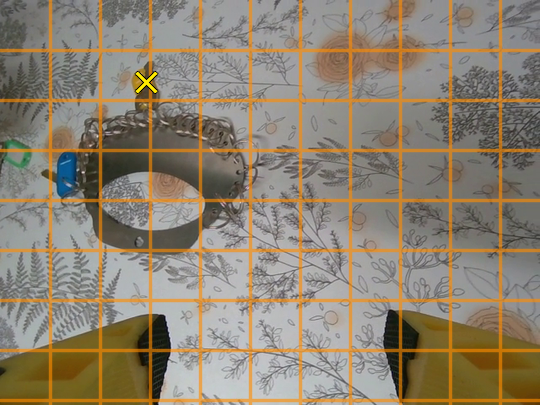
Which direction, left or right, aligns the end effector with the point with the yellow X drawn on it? Left.
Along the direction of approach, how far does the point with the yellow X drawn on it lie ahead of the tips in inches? Roughly 10.4 inches.
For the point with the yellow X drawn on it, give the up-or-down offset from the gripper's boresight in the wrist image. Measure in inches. Up: 1.7 inches.
